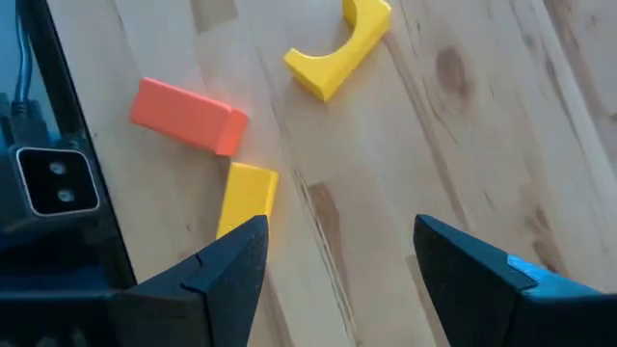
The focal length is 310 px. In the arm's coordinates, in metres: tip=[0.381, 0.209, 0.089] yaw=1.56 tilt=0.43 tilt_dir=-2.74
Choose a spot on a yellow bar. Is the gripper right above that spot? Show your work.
Yellow bar: at (246, 197)
Spot straight below the gripper: (357, 207)
Gap right in the picture ≈ -0.067 m
Gap up in the picture ≈ 0.006 m
Picture right, in the arm's axes = (cos(yaw), sin(yaw)) = (cos(1.56), sin(1.56)) = (0.011, 1.000)
Picture up, in the arm's axes = (-sin(yaw), cos(yaw)) = (-1.000, 0.011)
Move = gap right × picture right + gap up × picture up = -0.067 × (0.011, 1.000) + 0.006 × (-1.000, 0.011) = (-0.007, -0.067) m
New position = tip + move = (0.381, 0.209) + (-0.007, -0.067) = (0.374, 0.142) m
Length of the move = √((-0.007)² + (-0.067)²) = 0.067 m
Lined up (within 0.02 m)? 0.067 ≥ 0.02, so no
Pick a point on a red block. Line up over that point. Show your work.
Red block: at (188, 115)
Spot straight below the gripper: (357, 207)
Gap right in the picture ≈ -0.097 m
Gap up in the picture ≈ 0.054 m
Picture right, in the arm's axes = (cos(yaw), sin(yaw)) = (cos(1.56), sin(1.56)) = (0.011, 1.000)
Picture up, in the arm's axes = (-sin(yaw), cos(yaw)) = (-1.000, 0.011)
Move = gap right × picture right + gap up × picture up = -0.097 × (0.011, 1.000) + 0.054 × (-1.000, 0.011) = (-0.055, -0.096) m
New position = tip + move = (0.381, 0.209) + (-0.055, -0.096) = (0.326, 0.113) m
Length of the move = √((-0.055)² + (-0.096)²) = 0.111 m
Already lined up (within 0.02 m)? 0.111 ≥ 0.02, so no
